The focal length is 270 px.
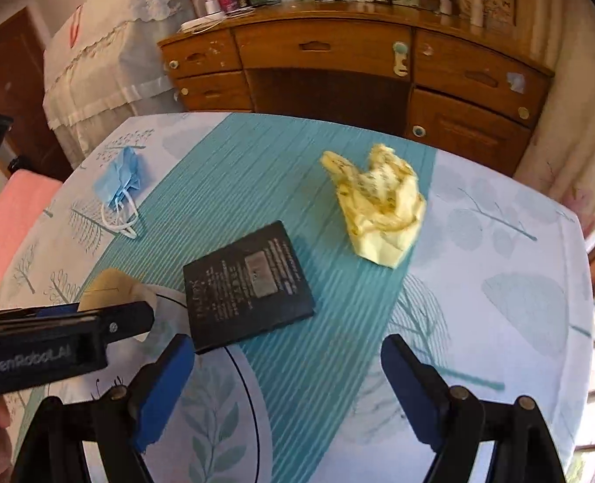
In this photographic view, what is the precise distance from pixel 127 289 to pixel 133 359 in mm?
47

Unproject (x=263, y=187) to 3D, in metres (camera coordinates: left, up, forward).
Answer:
(0.027, 0.043, 0.207)

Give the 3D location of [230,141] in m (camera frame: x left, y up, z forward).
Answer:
(0.067, 0.103, 0.253)

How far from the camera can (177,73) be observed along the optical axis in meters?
0.771

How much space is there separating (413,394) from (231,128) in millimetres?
284

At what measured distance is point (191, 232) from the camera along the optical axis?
0.191m

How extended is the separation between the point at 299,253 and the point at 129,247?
5.68 inches

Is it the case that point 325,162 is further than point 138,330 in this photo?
Yes

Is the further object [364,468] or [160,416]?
[364,468]

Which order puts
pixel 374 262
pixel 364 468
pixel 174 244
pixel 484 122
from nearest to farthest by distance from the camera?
pixel 364 468 → pixel 374 262 → pixel 174 244 → pixel 484 122

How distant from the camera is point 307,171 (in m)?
0.210

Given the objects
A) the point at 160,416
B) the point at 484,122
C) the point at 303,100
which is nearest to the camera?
the point at 160,416

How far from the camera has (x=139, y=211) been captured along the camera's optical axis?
0.711ft

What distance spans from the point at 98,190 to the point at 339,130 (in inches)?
10.58

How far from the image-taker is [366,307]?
143 millimetres

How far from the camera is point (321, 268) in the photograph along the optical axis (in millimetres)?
161

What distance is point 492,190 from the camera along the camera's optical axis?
0.589ft

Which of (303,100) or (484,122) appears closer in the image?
(484,122)

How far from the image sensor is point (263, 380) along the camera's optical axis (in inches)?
5.01

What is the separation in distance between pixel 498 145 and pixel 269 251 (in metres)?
0.706

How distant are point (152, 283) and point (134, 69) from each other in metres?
1.043

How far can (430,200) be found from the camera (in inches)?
7.10

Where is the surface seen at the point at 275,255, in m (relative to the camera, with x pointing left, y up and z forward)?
(0.012, -0.008, 0.152)
